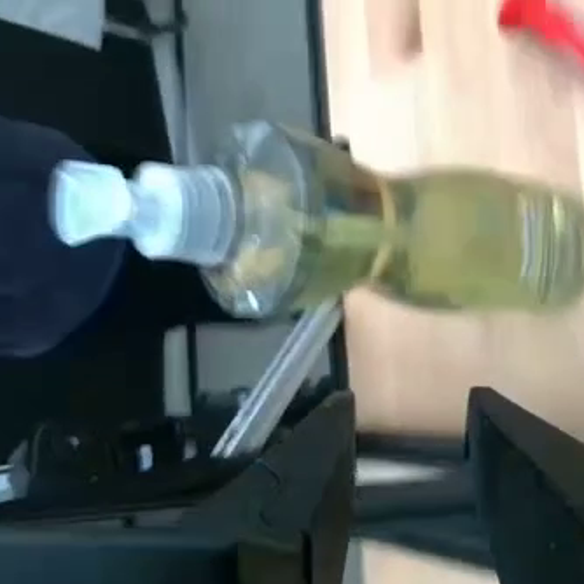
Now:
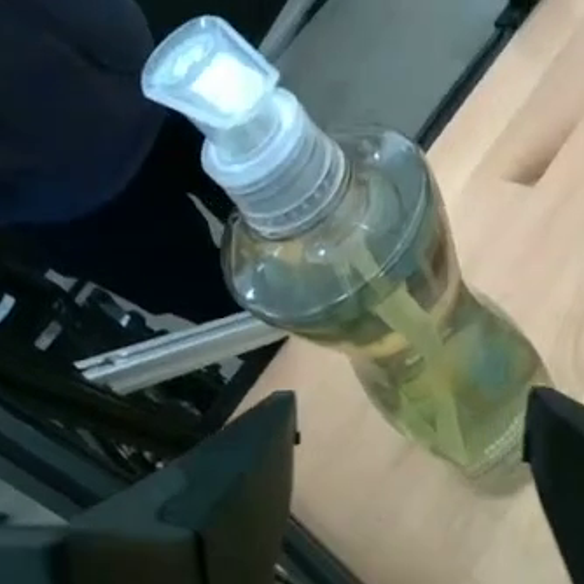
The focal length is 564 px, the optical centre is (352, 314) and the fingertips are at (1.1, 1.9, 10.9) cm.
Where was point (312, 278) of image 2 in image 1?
[272, 261]
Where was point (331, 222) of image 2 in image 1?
[249, 219]
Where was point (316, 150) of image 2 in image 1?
[200, 188]
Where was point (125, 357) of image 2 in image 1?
[241, 421]
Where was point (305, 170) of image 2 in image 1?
[202, 206]
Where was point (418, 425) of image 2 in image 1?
[474, 298]
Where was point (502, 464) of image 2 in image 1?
[549, 280]
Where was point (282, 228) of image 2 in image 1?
[224, 250]
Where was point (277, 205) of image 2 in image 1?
[207, 240]
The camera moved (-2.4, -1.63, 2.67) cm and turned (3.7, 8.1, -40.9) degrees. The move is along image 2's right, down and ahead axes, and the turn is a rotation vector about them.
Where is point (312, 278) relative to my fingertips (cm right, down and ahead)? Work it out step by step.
Match in image 1: (272, 261)
Lens distortion: small
With the camera's turn undone = (272, 261) rotated by (-3.7, -8.1, 40.9) degrees = (239, 226)
Shift in x = 239 - 312 = -73 px
Pixels from centre = 239 - 352 = -113 px
Depth = (focal length * move right - pixels from centre * move ahead) / shift = (564 * (-2.4) - (-113) * 2.67) / (-73) = (-1353.6 - (-301.71)) / (-73) = -1051.89 / (-73) = 14.4 cm
Right of the camera = (x - centre x) * depth / focal length = (312 - 352) * 14.4 / 564 = -1.0 cm
Down from the camera = (y - centre y) * depth / focal length = (278 - 314) * 14.4 / 564 = -0.9 cm
Offset = (right, down, depth) - fingertips = (-1.0, -0.9, 14.4) - (1.1, 1.9, 10.9) = (-2.1, -2.8, 3.5) cm
Between the fingers? no
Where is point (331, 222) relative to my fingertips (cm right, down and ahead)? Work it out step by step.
Match in image 1: (249, 219)
Lens distortion: small
With the camera's turn undone = (249, 219) rotated by (-3.7, -8.1, 40.9) degrees = (250, 179)
Shift in x = 250 - 331 = -81 px
Pixels from centre = 250 - 352 = -102 px
Depth = (focal length * move right - pixels from centre * move ahead) / shift = (564 * (-2.4) - (-102) * 2.67) / (-81) = (-1353.6 - (-272.34)) / (-81) = -1081.26 / (-81) = 13.3 cm
Right of the camera = (x - centre x) * depth / focal length = (331 - 352) * 13.3 / 564 = -0.5 cm
Down from the camera = (y - centre y) * depth / focal length = (222 - 314) * 13.3 / 564 = -2.2 cm
Offset = (right, down, depth) - fingertips = (-0.5, -2.2, 13.3) - (1.1, 1.9, 10.9) = (-1.6, -4.1, 2.4) cm
Between the fingers? no
